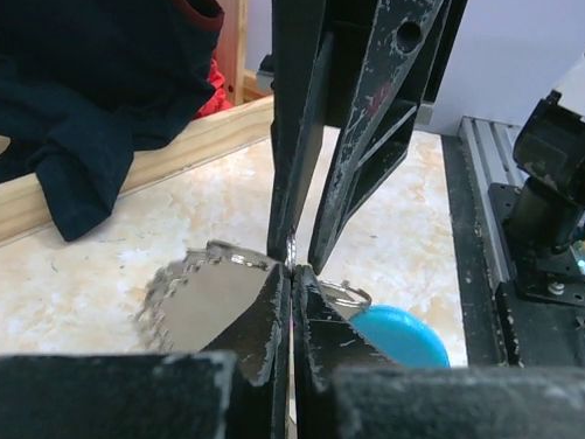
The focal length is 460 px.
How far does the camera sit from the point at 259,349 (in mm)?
81

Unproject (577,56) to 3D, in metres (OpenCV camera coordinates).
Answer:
(0.419, -0.239, 0.664)

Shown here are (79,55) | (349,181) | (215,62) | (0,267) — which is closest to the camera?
(349,181)

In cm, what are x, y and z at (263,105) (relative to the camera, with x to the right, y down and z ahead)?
(-3.8, -14.7, 59.0)

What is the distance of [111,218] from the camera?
0.459 metres

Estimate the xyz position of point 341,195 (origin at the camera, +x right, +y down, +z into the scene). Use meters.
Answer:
(0.016, -0.008, 0.146)

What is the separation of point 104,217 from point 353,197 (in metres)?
0.320

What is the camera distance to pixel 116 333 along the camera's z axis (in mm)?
352

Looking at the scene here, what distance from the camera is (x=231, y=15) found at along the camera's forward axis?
619mm

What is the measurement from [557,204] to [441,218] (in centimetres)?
11.9

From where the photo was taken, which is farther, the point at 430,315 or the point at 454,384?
the point at 430,315

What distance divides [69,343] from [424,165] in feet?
1.551

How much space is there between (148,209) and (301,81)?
14.39 inches

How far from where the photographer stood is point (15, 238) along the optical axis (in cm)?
41.7

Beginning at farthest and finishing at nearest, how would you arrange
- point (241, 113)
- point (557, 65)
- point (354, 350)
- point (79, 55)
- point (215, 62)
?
point (557, 65), point (215, 62), point (241, 113), point (79, 55), point (354, 350)

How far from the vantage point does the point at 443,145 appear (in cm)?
68.9

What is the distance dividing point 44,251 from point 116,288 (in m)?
0.086

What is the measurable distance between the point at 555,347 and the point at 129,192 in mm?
435

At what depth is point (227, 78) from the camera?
670 millimetres

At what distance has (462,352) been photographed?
1.221 ft

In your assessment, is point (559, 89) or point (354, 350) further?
point (559, 89)

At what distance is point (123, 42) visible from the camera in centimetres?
43.9

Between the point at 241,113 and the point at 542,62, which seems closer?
the point at 241,113
